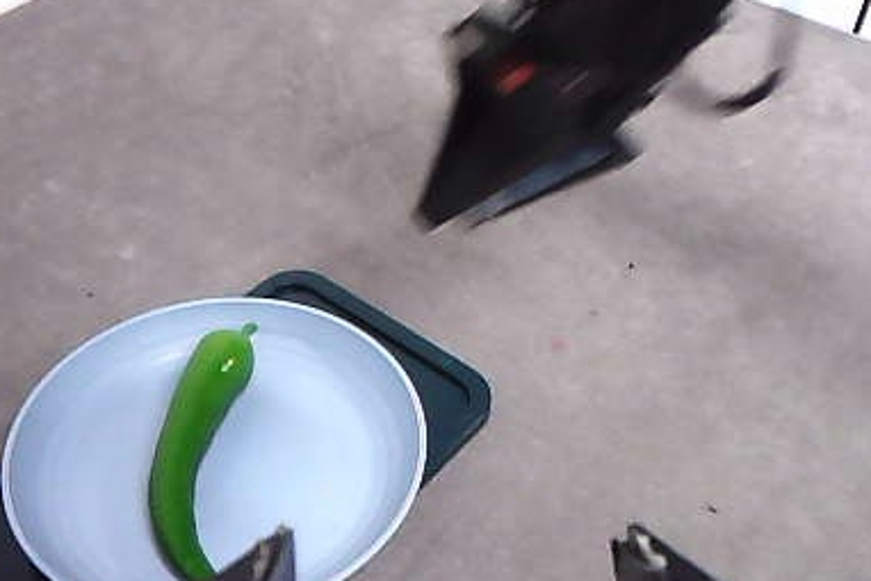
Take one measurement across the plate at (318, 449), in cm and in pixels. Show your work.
Physical size: about 20.4 cm
Opposite edges: (3, 477), (424, 433)
Apparent size = sqrt((424 - 3)^2 + (477 - 433)^2) = 423 px
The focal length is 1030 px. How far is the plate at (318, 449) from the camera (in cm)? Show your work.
Distance = focal length * physical size / apparent size = 1030 * 20.4 / 423 = 49.7 cm
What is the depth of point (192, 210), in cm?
67.2
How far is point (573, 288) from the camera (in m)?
0.65
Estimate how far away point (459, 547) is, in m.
0.51
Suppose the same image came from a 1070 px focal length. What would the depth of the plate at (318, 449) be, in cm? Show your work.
Distance = focal length * physical size / apparent size = 1070 * 20.4 / 423 = 51.6 cm
